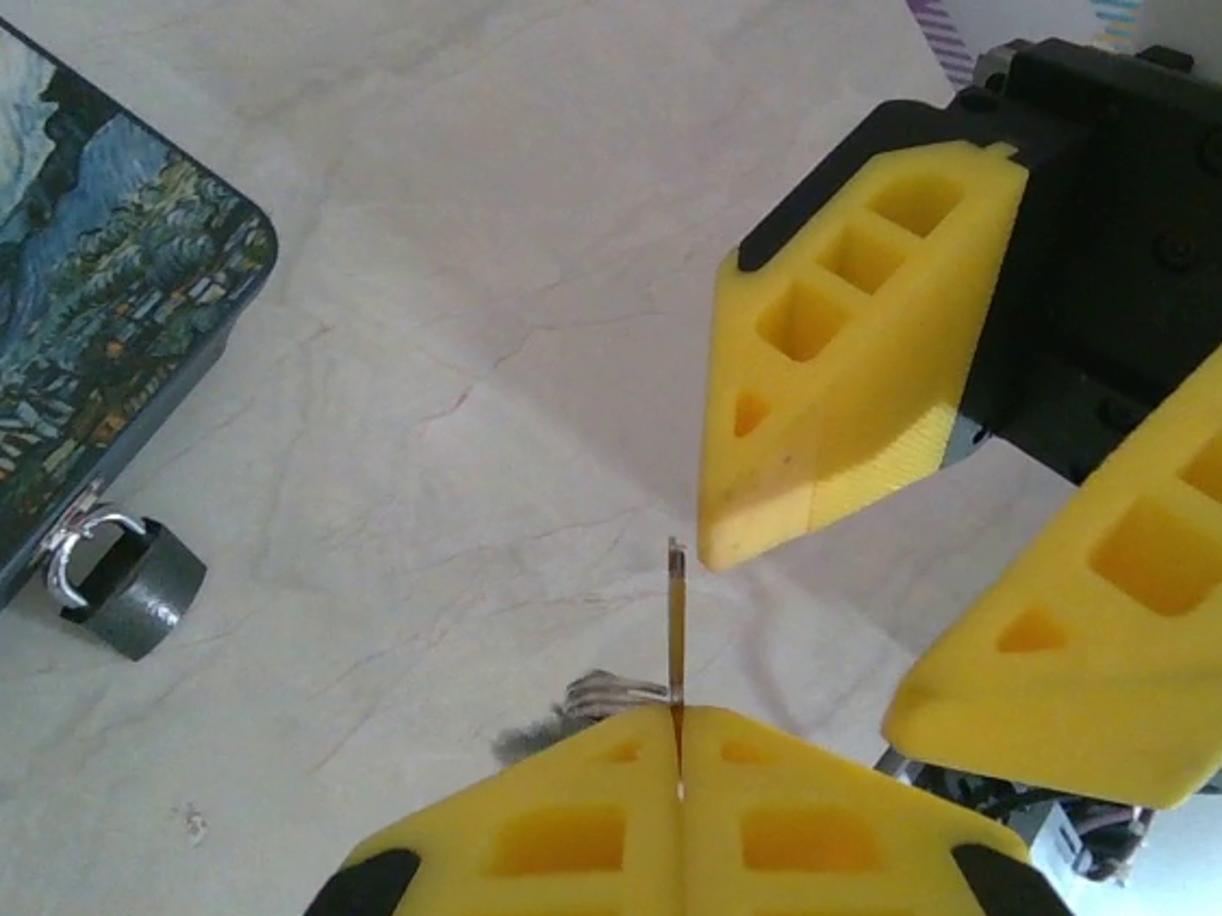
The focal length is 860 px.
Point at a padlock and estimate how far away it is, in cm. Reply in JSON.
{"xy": [135, 593], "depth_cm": 22.5}
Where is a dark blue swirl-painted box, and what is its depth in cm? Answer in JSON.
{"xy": [131, 257], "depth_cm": 20.1}
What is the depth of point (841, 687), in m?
0.39
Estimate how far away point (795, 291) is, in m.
0.11
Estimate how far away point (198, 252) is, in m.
0.21
